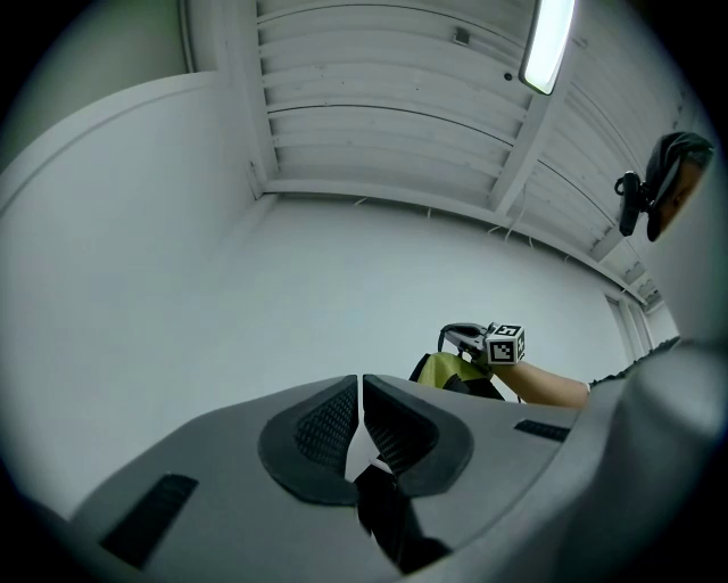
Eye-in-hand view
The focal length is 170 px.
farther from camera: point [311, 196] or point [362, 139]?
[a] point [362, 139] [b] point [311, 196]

[b] point [311, 196]

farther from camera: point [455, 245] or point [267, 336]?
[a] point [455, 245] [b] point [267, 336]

[a] point [455, 245]

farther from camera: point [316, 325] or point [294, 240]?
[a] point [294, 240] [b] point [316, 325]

[a] point [294, 240]

